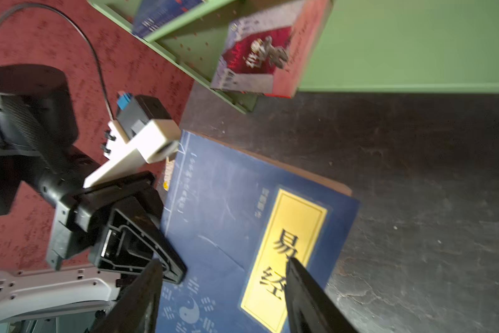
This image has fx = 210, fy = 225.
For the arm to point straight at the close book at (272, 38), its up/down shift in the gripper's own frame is 0.090 m up.
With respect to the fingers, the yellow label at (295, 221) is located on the right.
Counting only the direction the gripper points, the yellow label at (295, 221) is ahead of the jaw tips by 0.040 m.
